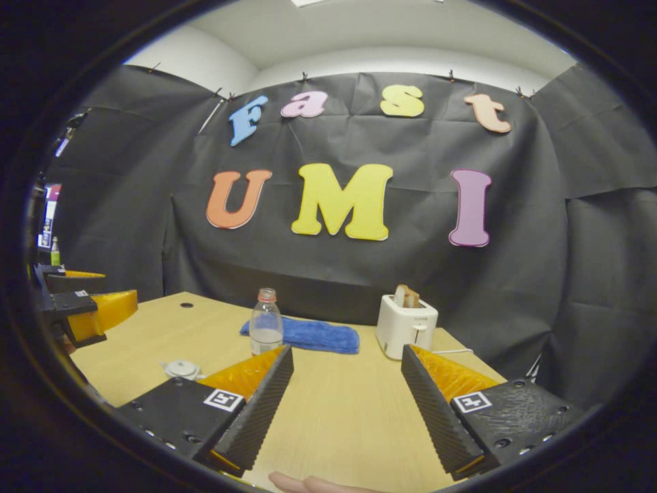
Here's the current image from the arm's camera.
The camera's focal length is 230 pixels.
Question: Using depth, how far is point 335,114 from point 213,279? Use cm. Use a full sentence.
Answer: The segment joining point 335,114 and point 213,279 has a length of 102.7 centimetres.

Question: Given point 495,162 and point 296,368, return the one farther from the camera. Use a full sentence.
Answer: Of point 495,162 and point 296,368, the one farther from the camera is point 495,162.

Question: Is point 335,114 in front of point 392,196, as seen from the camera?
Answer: no

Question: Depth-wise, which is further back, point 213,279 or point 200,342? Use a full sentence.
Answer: Of point 213,279 and point 200,342, the more distant from the viewpoint is point 213,279.

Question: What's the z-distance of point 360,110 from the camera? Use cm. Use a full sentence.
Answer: Point 360,110 sits 80.8 centimetres from the camera.

